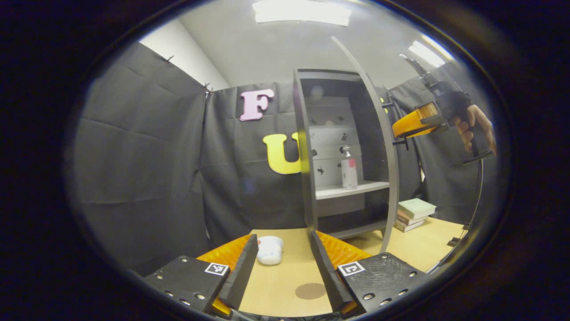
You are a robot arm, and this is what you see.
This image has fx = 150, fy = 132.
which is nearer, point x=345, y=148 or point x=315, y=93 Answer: point x=345, y=148
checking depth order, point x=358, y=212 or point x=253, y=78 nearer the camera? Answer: point x=358, y=212
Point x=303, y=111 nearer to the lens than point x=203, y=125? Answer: yes
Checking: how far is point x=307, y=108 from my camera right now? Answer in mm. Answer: 874 millimetres
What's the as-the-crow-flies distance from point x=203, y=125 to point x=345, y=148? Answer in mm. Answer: 1122 millimetres
